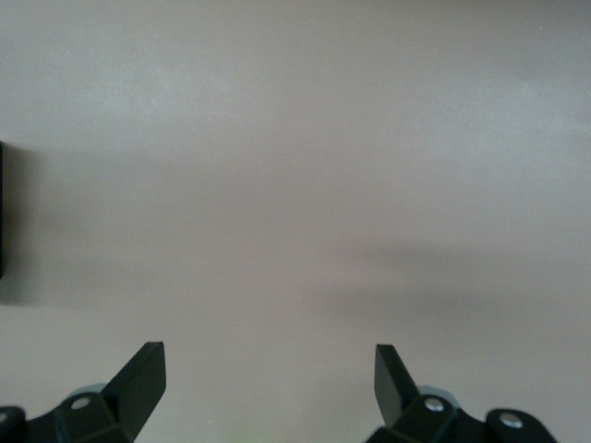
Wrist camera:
Please tell me the depth of pixel (300, 407) as seen from the camera.
62.3 cm.
Quick sanity check: pixel (113, 222) more than 100 cm out from the camera? Return a boolean.
False
Is the separation between pixel (119, 386) and the camera under 20 cm? Return a boolean.
True
Is pixel (537, 196) or pixel (143, 399) the nearer one?
Pixel (143, 399).
Depth estimate for pixel (425, 74), please.
52.2 cm.
